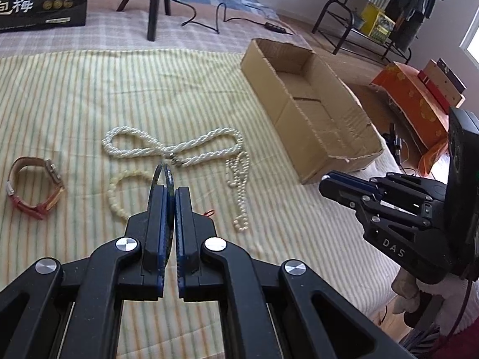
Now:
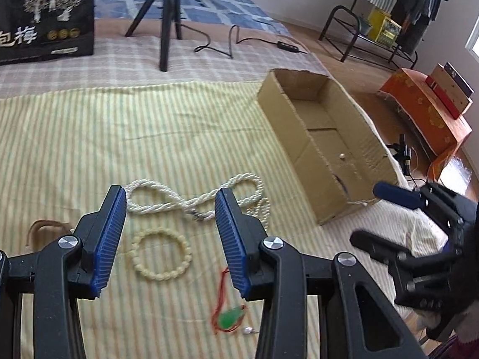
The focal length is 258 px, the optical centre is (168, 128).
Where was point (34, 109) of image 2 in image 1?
[27, 67]
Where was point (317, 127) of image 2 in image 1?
[299, 97]
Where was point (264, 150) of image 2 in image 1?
[244, 110]
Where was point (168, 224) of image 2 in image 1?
[147, 168]
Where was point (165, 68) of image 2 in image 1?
[152, 38]
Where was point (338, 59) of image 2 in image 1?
[330, 52]
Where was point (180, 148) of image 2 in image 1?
[162, 103]
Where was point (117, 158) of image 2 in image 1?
[101, 109]
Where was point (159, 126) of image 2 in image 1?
[143, 84]
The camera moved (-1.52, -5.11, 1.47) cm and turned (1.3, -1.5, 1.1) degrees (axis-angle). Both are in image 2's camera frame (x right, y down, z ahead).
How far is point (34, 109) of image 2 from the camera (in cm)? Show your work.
Same point in image 1: (27, 67)
Lens distortion: too large to triangulate
Estimated depth ≈ 32.6 cm
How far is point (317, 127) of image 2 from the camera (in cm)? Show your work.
Same point in image 1: (299, 97)
Lens distortion: too large to triangulate
Estimated depth ≈ 40.4 cm
